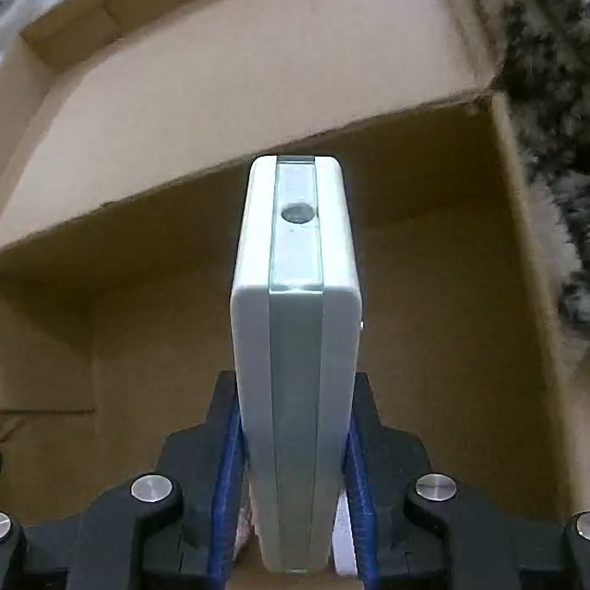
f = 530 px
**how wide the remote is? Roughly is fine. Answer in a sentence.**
Edge to edge, the remote spans 2 cm.

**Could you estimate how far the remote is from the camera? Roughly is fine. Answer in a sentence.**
Judging by eye, the remote is 9 cm from the camera.

